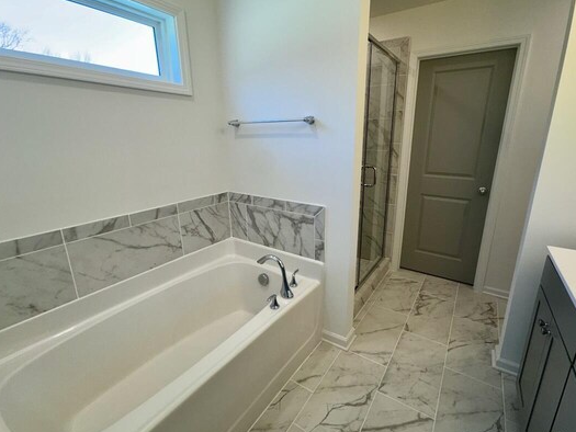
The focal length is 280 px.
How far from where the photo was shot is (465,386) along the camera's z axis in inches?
59.0

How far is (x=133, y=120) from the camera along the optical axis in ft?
5.16

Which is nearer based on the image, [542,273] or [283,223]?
[542,273]

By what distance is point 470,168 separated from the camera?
2206 millimetres

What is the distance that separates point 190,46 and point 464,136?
2.16 meters

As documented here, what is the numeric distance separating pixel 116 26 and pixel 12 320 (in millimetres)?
1553

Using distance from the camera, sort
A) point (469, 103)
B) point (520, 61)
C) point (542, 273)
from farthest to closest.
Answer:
1. point (469, 103)
2. point (520, 61)
3. point (542, 273)

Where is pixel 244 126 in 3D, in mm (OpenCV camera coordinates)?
(-293, -623, 1912)

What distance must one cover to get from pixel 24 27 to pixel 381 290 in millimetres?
2785

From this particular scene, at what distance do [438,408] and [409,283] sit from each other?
1263mm

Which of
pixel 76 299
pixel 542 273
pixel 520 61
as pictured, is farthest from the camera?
pixel 520 61

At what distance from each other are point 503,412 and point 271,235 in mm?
1600

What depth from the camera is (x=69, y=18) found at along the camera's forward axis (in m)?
1.39

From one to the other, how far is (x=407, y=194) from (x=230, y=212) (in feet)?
5.39

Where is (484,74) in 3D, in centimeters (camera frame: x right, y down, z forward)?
(153, -110, 200)

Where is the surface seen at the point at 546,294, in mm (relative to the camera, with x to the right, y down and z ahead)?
(1083, 325, 1086)

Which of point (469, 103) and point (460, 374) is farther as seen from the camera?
point (469, 103)

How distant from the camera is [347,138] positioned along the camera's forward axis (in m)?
1.48

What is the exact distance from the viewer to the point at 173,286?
1800 millimetres

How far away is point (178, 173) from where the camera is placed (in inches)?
72.0

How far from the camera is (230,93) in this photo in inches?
75.3

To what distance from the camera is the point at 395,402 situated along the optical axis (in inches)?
56.7

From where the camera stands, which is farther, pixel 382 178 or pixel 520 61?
pixel 382 178
